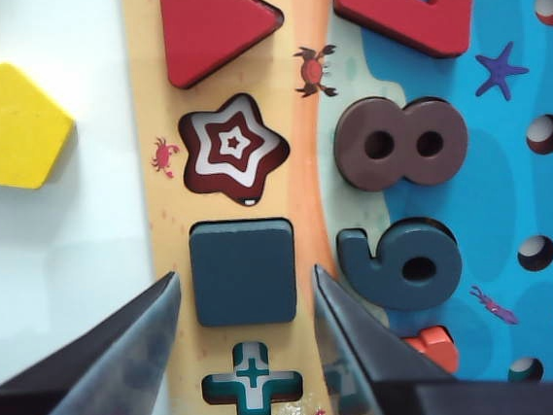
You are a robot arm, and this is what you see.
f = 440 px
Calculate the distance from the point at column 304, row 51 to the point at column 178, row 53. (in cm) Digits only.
4.0
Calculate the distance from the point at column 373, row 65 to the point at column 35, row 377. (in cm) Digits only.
12.4
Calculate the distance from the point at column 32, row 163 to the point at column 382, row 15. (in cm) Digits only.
11.5
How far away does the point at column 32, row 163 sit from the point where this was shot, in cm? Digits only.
13.3
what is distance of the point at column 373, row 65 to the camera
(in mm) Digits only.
142
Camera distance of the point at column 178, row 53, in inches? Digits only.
5.3
